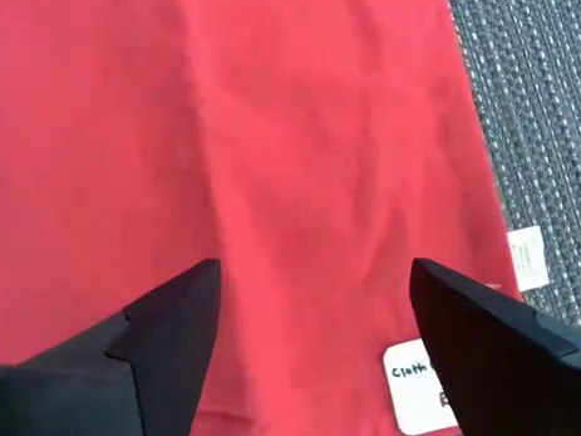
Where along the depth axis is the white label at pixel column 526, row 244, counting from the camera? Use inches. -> Roughly 7.0 inches from the viewpoint.
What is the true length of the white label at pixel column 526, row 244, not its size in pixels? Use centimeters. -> 2.6 centimeters end to end.
